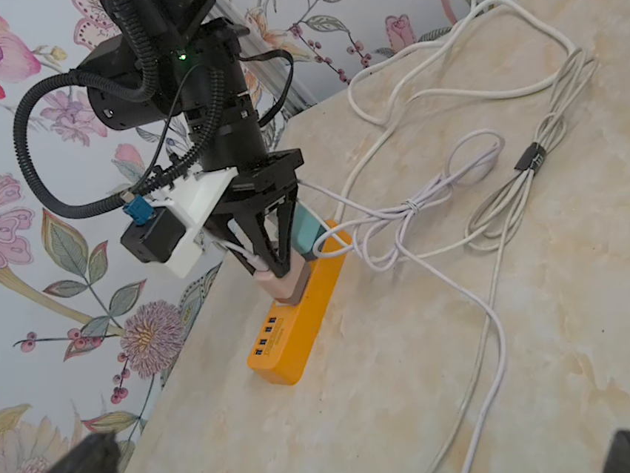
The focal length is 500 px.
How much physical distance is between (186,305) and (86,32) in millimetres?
381

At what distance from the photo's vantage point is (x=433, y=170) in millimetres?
514

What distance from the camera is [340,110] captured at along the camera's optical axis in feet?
2.51

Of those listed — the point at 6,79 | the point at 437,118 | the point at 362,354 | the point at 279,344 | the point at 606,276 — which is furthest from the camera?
the point at 6,79

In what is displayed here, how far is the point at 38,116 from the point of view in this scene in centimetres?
64.2

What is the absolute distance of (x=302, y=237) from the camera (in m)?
0.50

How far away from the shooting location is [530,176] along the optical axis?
1.327ft

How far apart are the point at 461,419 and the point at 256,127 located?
0.26m

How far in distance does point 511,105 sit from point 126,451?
57.7cm

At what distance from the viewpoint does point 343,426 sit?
41.3 cm

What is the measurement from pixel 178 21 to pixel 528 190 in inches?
11.81

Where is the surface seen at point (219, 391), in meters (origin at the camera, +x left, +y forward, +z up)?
(0.097, 0.562, -0.151)

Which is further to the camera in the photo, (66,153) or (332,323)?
(66,153)

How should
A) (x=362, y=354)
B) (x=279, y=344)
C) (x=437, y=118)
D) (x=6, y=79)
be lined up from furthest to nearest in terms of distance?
1. (x=6, y=79)
2. (x=437, y=118)
3. (x=279, y=344)
4. (x=362, y=354)

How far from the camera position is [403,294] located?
444 mm

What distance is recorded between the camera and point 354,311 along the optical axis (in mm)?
481

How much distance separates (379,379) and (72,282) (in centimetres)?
41.2

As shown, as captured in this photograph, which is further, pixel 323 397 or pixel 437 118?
pixel 437 118

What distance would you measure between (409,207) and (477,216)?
86mm

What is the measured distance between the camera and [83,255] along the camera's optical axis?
64.9 centimetres

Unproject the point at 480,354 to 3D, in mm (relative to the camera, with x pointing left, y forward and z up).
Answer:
(-119, 354, -77)

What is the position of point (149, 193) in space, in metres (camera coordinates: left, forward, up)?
(0.119, 0.380, 0.031)

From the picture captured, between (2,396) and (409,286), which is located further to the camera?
(2,396)
